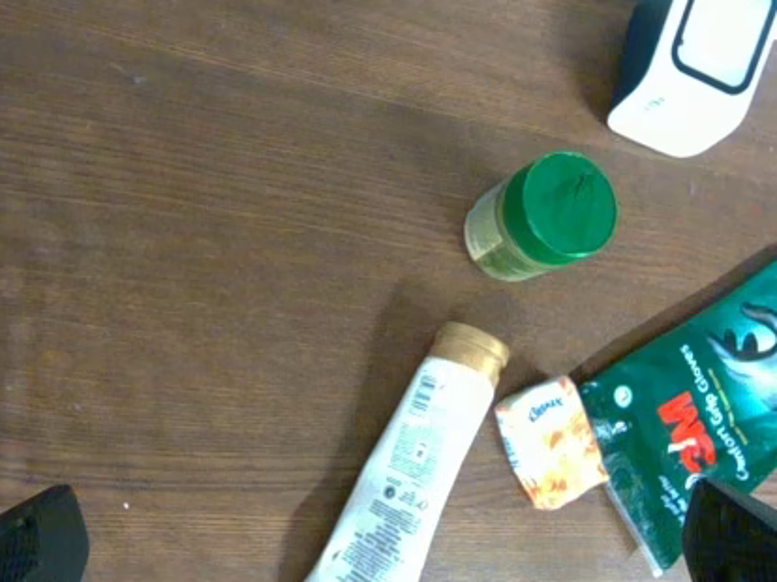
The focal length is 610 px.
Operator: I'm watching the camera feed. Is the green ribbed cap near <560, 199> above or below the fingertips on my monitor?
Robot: above
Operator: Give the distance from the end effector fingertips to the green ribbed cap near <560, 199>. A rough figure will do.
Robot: 30 cm
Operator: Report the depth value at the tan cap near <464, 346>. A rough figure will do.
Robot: 37 cm
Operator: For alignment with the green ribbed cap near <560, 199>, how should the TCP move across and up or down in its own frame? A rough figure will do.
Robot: right 10 cm, then down 3 cm
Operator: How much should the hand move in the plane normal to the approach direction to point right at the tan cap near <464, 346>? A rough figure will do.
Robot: right 5 cm, then down 11 cm
